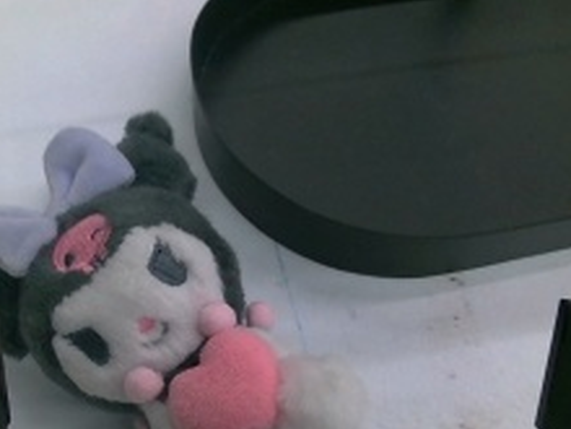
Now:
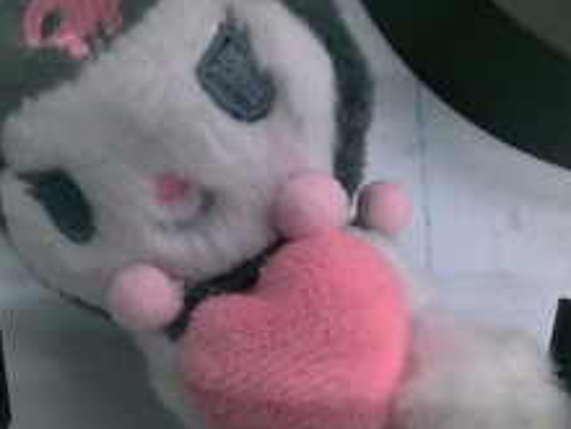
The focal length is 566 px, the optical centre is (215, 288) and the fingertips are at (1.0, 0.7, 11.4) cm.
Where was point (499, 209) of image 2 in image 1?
[342, 309]
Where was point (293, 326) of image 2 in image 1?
[219, 372]
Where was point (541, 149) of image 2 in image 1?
[359, 268]
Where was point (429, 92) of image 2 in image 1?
[285, 249]
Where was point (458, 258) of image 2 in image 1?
[323, 344]
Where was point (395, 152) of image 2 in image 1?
[269, 287]
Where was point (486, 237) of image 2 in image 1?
[337, 328]
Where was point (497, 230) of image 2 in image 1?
[343, 322]
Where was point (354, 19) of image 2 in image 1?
[232, 223]
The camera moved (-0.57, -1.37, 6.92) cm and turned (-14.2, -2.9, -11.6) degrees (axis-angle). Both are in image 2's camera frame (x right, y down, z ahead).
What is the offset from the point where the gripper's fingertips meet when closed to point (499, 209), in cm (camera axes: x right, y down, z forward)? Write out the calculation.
Match in image 1: (342, 309)
Lens distortion: small
Without the rotation = (342, 309) rotated by (14.2, 2.9, 11.6) degrees = (382, 196)
Parallax in x = 382 - 499 = -117 px
Pixels from centre = 382 - 215 = 167 px
Depth = (focal length * move right - pixels from centre * move ahead) / parallax = (566 * (-0.57) - 167 * 6.92) / (-117) = (-322.62 - 1155.64) / (-117) = -1478.26 / (-117) = 12.6 cm
Right of the camera = (x - centre x) * depth / focal length = (499 - 215) * 12.6 / 566 = 6.3 cm
Down from the camera = (y - centre y) * depth / focal length = (209 - 288) * 12.6 / 566 = -1.8 cm
From the fingertips = (right, down, depth) - fingertips = (6.3, -1.8, 12.6) - (1.0, 0.7, 11.4) = (5.3, -2.5, 1.2) cm
Between the fingers? no
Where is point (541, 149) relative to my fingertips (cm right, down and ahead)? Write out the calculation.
Match in image 1: (359, 268)
Lens distortion: small
Without the rotation = (359, 268) rotated by (14.2, 2.9, 11.6) degrees = (411, 157)
Parallax in x = 411 - 541 = -130 px
Pixels from centre = 411 - 215 = 196 px
Depth = (focal length * move right - pixels from centre * move ahead) / parallax = (566 * (-0.57) - 196 * 6.92) / (-130) = (-322.62 - 1356.32) / (-130) = -1678.94 / (-130) = 12.9 cm
Right of the camera = (x - centre x) * depth / focal length = (541 - 215) * 12.9 / 566 = 7.4 cm
Down from the camera = (y - centre y) * depth / focal length = (149 - 288) * 12.9 / 566 = -3.2 cm
From the fingertips = (right, down, depth) - fingertips = (7.4, -3.2, 12.9) - (1.0, 0.7, 11.4) = (6.4, -3.9, 1.5) cm
Between the fingers? no
